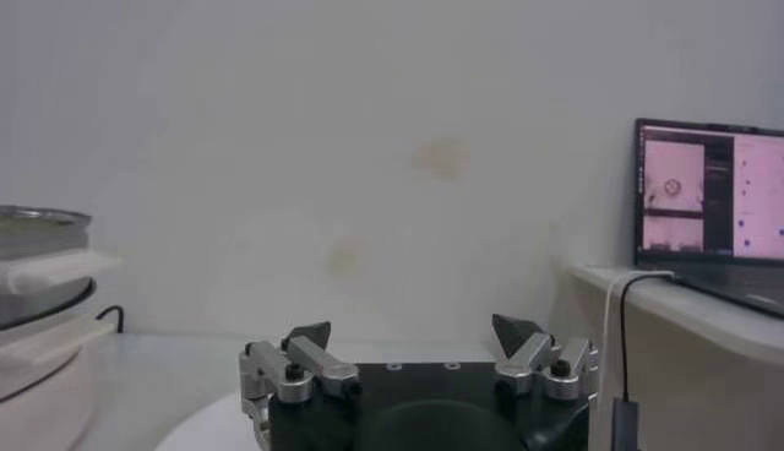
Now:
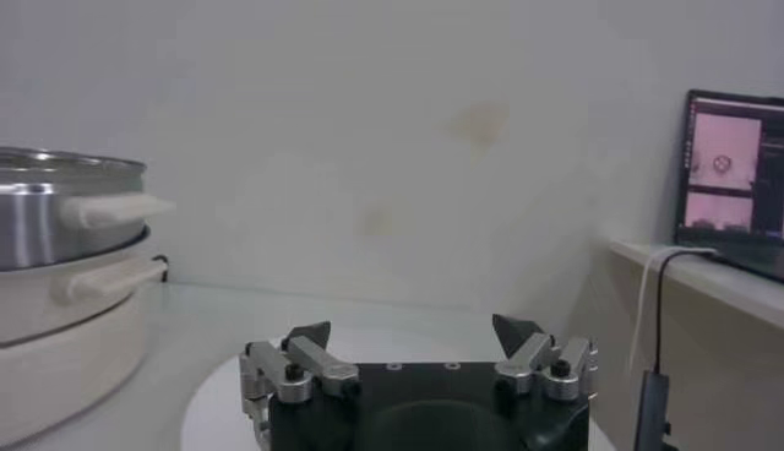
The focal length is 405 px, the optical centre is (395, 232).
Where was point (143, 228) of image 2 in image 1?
[89, 284]
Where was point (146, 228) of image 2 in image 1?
[92, 283]
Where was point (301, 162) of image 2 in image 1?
[263, 201]
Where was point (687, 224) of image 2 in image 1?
[645, 247]
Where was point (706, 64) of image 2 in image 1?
[649, 94]
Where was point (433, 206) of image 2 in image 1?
[398, 240]
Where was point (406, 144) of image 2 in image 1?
[368, 179]
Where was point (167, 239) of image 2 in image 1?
[118, 289]
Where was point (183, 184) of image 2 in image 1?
[139, 228]
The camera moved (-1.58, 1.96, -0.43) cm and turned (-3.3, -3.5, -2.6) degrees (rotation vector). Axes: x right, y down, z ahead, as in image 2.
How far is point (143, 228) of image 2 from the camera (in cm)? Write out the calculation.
Match in image 1: (89, 284)
Lens distortion: small
With the camera's turn undone = (89, 284) rotated by (3.3, 3.5, 2.6) degrees = (126, 246)
Shift in y = 246 - 228 = 18 px
Pixels from centre = 246 - 232 = 14 px
Depth = (focal length × move down - pixels from centre × move ahead) / shift = (405 × 1.96 - 14 × (-0.43)) / 18 = (793.8 - (-6.02)) / 18 = 799.82 / 18 = 44.4 cm
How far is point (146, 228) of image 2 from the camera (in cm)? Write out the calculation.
Match in image 1: (92, 283)
Lens distortion: small
With the camera's turn undone = (92, 283) rotated by (3.3, 3.5, 2.6) degrees = (129, 245)
Shift in x = 129 - 146 = -17 px
Pixels from centre = 129 - 395 = -266 px
Depth = (focal length × move right - pixels from centre × move ahead) / shift = (405 × (-1.58) - (-266) × (-0.43)) / (-17) = (-639.9 - 114.38) / (-17) = -754.28 / (-17) = 44.4 cm
